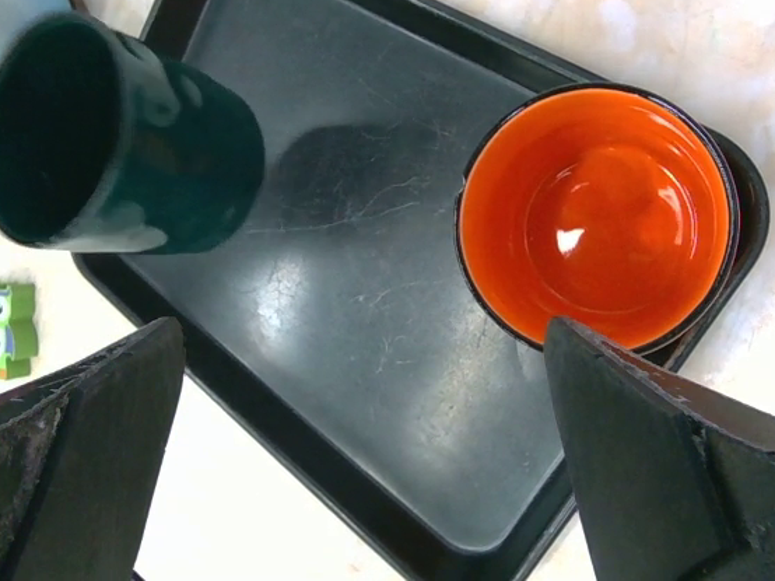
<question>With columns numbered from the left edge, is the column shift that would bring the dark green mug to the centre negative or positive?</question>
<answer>Positive</answer>
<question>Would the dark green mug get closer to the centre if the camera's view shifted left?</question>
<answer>Yes</answer>
